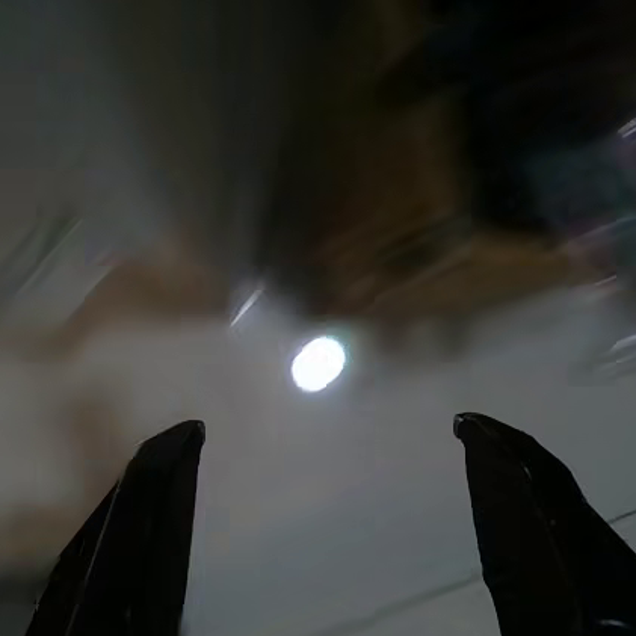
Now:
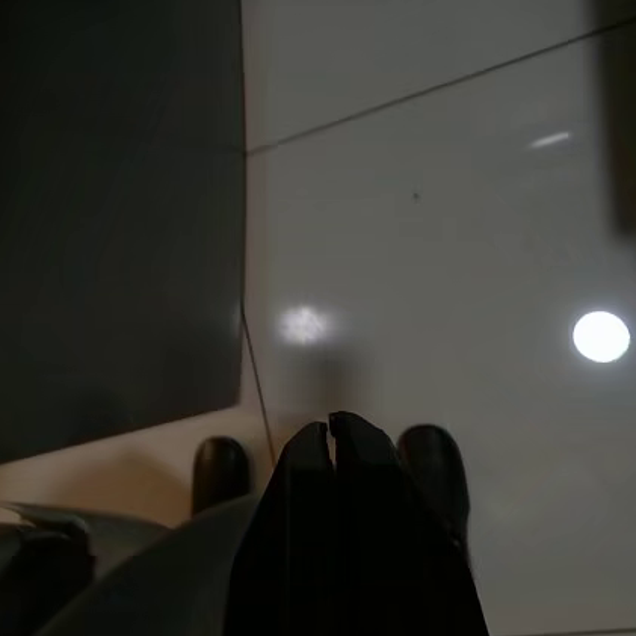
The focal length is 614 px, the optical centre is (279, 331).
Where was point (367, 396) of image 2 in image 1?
[52, 443]
